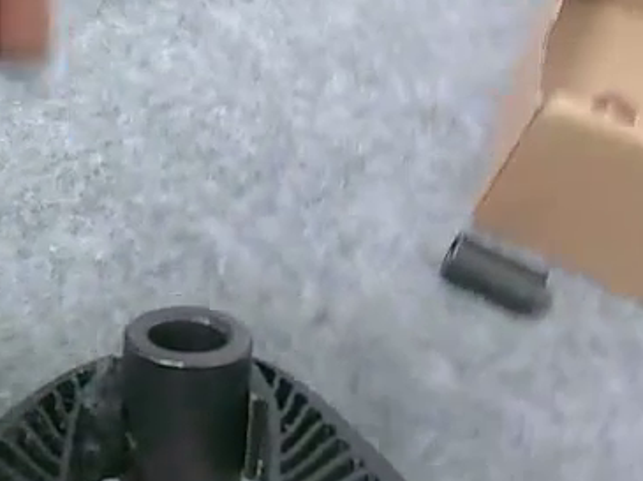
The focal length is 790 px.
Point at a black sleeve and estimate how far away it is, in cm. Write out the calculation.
Pixel: (184, 474)
Opposite edges: (128, 438), (246, 440)
Size in pixels = √((246 − 128)² + (440 − 438)²) = 118 px
Actual size ≈ 1.8 cm
Depth = focal length × actual size ÷ size in pixels = 790 × 1.8 ÷ 118 = 12.1 cm
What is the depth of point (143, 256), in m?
0.287
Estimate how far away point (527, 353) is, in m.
0.287
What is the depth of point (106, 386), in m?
0.119
